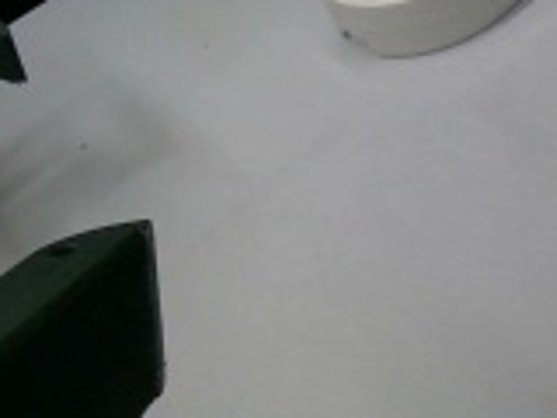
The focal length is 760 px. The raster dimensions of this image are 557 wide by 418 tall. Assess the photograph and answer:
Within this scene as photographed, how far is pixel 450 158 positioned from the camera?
28.3cm

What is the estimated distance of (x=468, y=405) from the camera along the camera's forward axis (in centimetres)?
21.7

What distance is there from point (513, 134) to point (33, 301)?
229mm

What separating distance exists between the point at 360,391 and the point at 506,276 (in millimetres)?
59

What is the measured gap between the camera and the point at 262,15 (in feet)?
1.366

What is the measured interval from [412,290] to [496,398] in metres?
0.052

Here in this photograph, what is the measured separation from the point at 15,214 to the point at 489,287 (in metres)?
0.247

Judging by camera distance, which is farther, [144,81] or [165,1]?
[165,1]

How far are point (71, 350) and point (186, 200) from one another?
0.859ft

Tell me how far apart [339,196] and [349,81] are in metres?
0.070

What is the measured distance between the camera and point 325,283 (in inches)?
10.77

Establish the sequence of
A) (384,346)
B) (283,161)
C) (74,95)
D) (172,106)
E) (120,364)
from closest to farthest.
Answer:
1. (120,364)
2. (384,346)
3. (283,161)
4. (172,106)
5. (74,95)

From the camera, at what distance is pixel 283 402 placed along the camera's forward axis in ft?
0.821

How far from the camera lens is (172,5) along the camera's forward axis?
470 mm

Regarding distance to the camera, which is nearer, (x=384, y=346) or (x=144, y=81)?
(x=384, y=346)

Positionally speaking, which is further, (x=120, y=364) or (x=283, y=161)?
(x=283, y=161)

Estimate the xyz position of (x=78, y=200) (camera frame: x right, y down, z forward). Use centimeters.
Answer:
(-9.0, -0.5, 38.1)

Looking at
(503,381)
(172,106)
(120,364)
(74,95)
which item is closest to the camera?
(120,364)

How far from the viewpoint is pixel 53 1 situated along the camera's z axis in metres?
0.554

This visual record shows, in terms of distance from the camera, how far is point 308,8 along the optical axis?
401 millimetres

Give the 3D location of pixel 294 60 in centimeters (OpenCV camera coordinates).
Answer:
(0.9, -7.2, 37.5)

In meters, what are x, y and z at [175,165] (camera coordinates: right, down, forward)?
(-0.044, -0.020, 0.363)

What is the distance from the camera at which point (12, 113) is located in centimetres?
47.0
